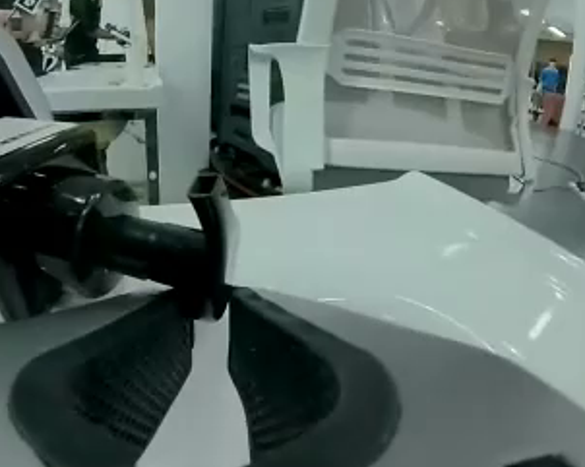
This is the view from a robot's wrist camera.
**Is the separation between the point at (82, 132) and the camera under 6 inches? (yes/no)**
yes

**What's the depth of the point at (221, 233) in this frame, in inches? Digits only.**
3.9

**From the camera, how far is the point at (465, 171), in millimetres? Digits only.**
443

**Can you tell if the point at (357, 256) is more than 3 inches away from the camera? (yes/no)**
yes

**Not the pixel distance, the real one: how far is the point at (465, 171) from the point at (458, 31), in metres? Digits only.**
0.217

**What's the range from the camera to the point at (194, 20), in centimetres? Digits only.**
100.4

